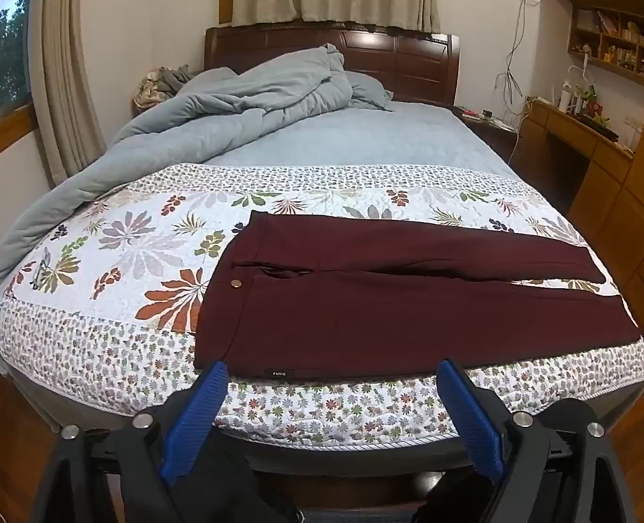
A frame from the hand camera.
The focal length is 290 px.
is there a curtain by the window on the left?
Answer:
yes, a beige one
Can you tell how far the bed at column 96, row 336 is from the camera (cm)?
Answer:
37 cm
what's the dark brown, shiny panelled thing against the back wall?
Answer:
a wooden headboard
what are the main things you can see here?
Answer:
a bed, maroon pants, floral quilt, grey blanket, curtains, wooden desk, wall shelf, two blue-padded grippers
